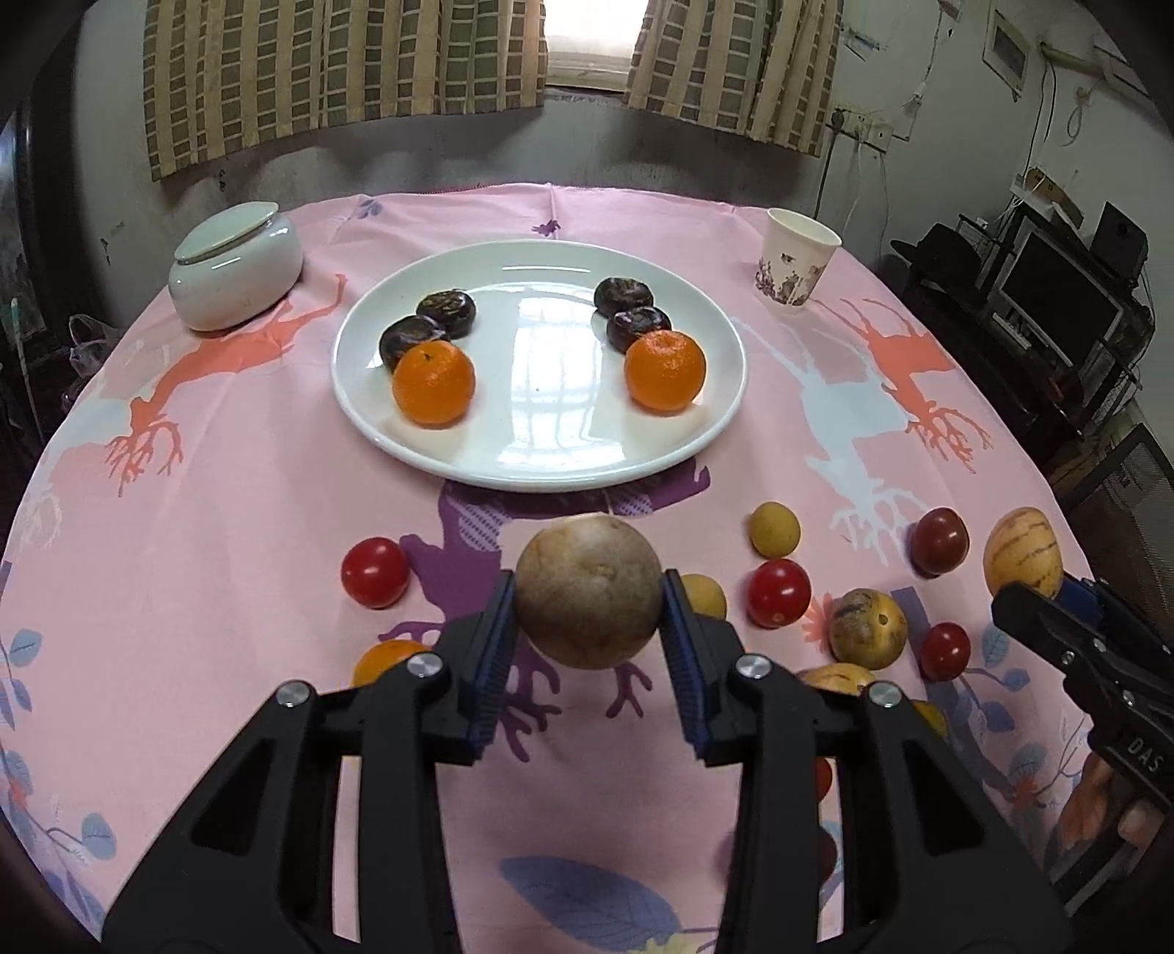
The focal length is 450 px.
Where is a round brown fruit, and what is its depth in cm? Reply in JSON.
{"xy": [588, 574], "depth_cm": 10.2}
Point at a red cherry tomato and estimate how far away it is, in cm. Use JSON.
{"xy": [376, 571], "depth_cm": 16.5}
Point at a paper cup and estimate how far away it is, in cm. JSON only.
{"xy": [797, 246], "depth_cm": 31.8}
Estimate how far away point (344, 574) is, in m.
0.163
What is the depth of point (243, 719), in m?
0.127
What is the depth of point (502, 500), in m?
0.214
